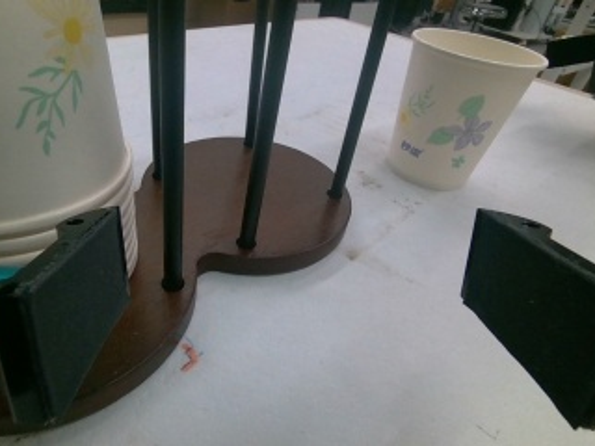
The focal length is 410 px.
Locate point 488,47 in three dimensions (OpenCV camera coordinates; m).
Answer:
(0.117, -0.109, 0.262)

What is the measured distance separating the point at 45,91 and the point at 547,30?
471.0 cm

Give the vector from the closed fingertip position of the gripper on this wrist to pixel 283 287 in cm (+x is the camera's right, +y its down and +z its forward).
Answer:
(-0.5, 2.0, 5.7)

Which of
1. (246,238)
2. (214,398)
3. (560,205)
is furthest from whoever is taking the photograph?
(560,205)

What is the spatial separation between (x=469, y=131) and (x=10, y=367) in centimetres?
24.0

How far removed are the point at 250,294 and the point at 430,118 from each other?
0.151 metres

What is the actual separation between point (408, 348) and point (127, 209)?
116 mm

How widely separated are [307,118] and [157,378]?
24.0cm

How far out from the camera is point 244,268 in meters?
0.171

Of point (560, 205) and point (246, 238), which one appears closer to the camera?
point (246, 238)

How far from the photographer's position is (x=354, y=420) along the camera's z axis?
0.430 ft

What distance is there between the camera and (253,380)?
0.135 meters

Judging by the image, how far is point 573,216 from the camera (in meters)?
0.269

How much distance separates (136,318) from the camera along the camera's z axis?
133 millimetres

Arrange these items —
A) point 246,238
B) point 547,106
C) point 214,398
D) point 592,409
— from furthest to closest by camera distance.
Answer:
1. point 547,106
2. point 246,238
3. point 214,398
4. point 592,409

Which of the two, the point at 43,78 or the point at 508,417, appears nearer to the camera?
the point at 43,78

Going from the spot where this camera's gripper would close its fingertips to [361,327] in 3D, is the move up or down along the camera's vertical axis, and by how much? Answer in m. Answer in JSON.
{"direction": "down", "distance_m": 0.034}

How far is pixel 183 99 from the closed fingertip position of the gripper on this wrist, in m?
0.051

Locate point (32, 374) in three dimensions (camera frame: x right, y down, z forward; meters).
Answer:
(-0.041, 0.024, 0.059)

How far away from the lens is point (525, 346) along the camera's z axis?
84 mm

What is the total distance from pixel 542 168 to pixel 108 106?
0.319 meters

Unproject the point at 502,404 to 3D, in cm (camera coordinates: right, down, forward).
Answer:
(7.2, 6.4, 14.8)

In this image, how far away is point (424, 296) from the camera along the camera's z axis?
184mm

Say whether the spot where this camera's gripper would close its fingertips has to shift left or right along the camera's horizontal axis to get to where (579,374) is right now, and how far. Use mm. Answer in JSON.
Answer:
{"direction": "right", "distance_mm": 47}

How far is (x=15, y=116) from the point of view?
8.6 cm

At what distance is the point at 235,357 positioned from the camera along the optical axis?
140 mm

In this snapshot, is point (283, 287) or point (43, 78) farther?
point (283, 287)
